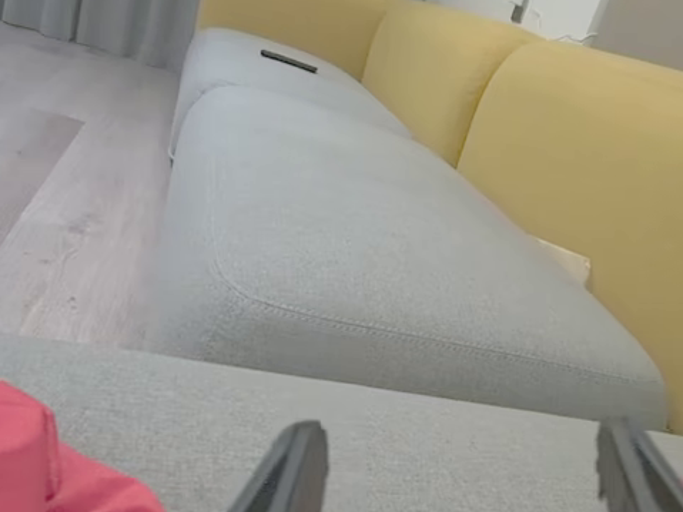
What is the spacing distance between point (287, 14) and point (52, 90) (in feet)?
2.825

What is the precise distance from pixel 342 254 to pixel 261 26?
2270 mm

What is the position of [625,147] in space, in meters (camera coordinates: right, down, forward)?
(0.441, -0.172, 1.076)

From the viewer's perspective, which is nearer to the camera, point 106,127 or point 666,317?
point 666,317

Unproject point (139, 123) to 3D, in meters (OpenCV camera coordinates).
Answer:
(-0.638, -0.412, 2.477)

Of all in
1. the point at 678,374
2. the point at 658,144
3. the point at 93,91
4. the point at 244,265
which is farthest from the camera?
the point at 93,91

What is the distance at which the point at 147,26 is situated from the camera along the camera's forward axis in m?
3.579

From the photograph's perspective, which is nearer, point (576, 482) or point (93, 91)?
point (576, 482)

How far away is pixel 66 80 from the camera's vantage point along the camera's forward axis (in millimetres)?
2782

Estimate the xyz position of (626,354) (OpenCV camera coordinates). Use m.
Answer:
(0.341, 0.114, 0.793)

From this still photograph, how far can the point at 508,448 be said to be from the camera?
41.4cm

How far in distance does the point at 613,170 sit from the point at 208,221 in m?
0.647

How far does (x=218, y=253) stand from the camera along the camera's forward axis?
71.4 cm

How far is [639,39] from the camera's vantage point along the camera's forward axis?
1.671 meters

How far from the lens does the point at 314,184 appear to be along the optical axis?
93.7 cm

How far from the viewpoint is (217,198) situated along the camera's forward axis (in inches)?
33.93

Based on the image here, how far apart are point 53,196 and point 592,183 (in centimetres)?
115.4

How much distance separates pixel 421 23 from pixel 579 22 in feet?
1.696

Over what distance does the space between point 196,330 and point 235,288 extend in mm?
52

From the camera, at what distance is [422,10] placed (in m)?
2.386

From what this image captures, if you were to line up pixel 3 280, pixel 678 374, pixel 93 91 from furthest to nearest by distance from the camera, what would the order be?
pixel 93 91
pixel 3 280
pixel 678 374

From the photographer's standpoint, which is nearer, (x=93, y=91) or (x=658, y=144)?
(x=658, y=144)

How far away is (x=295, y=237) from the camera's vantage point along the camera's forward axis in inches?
29.61
